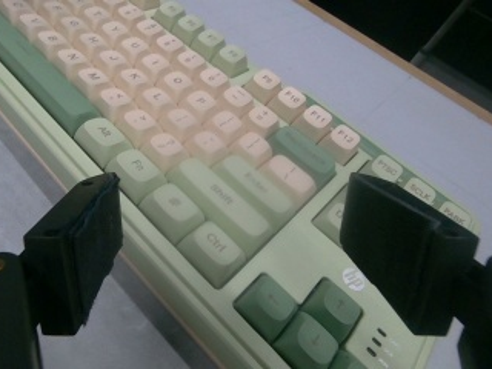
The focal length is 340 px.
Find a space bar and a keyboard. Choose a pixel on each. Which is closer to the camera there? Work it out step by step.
Space bar: at (68, 106), depth ≈ 15.4 cm
Keyboard: at (123, 88), depth ≈ 17.6 cm
Depths: 15.4 < 17.6
Answer: space bar
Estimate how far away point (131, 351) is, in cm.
12.4
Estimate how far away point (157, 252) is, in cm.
12.8
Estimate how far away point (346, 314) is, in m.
0.124
